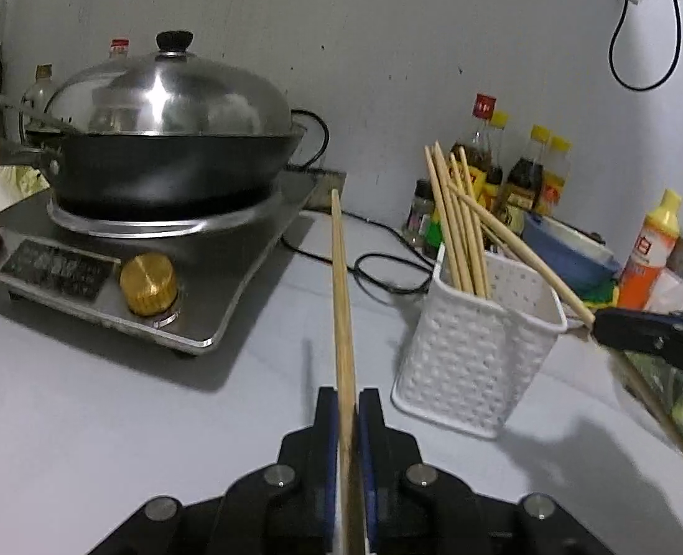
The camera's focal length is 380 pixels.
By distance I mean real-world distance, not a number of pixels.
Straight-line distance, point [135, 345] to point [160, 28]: 59.9cm.
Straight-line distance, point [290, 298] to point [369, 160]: 33.8cm.
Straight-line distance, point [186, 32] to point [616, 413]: 63.9cm.
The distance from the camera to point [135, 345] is 29.9cm.
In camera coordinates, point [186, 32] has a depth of 33.6cm.
